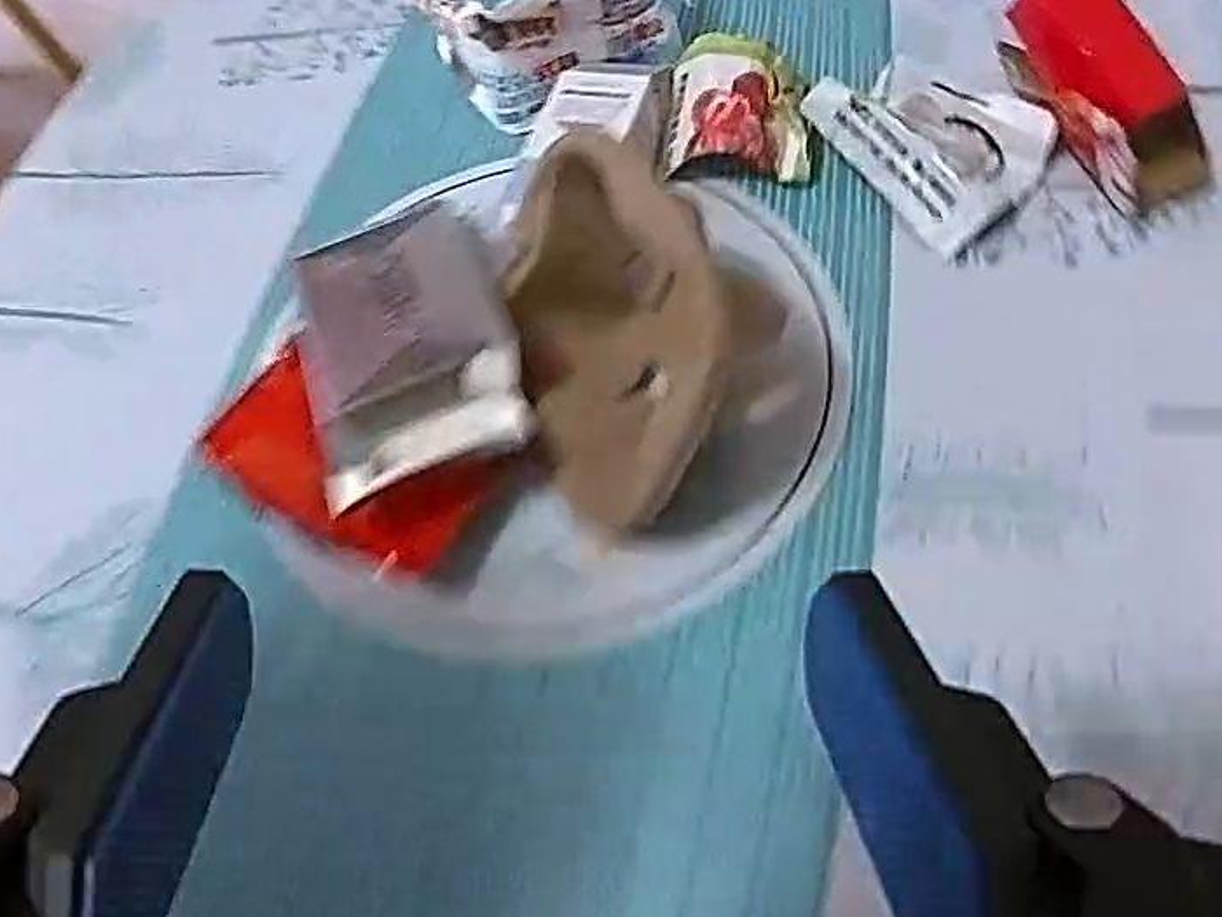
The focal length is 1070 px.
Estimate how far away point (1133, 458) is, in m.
0.285
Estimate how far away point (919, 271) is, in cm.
34.6
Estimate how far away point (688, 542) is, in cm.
30.2
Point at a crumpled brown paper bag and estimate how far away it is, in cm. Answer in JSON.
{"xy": [627, 329], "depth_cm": 30.8}
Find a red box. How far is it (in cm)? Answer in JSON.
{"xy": [1100, 68], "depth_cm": 33.6}
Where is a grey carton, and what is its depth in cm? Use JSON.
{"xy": [400, 324], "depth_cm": 32.8}
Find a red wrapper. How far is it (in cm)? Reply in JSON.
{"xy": [405, 521], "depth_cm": 30.6}
